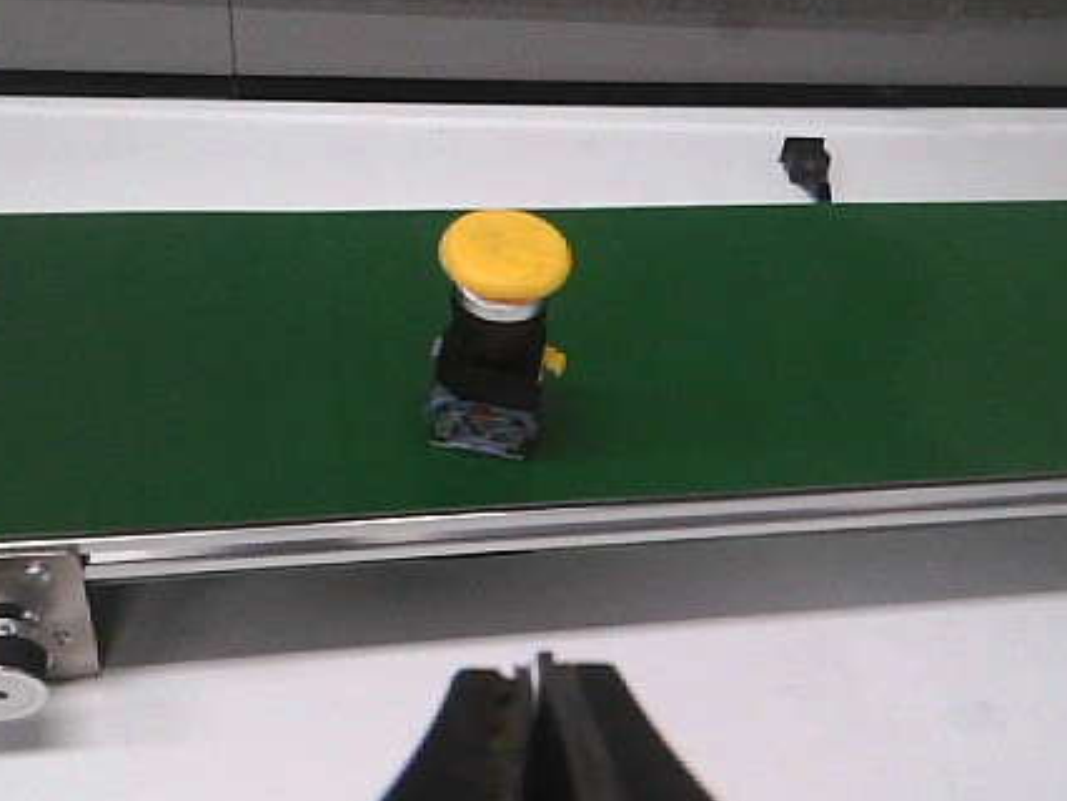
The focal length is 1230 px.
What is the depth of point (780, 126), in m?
0.662
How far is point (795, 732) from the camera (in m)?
0.419
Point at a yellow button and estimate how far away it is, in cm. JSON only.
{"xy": [502, 256], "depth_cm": 34.7}
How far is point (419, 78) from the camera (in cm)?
64.1
